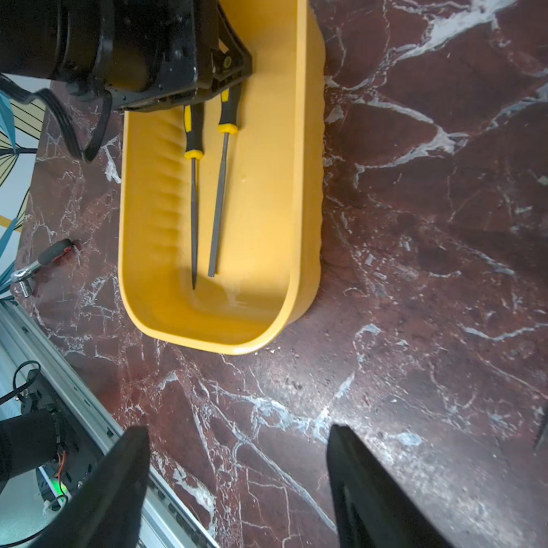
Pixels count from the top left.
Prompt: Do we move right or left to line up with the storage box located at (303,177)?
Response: Right.

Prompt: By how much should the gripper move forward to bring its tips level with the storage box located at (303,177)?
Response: 11.3 cm.

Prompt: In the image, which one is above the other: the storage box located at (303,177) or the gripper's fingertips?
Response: The storage box located at (303,177).

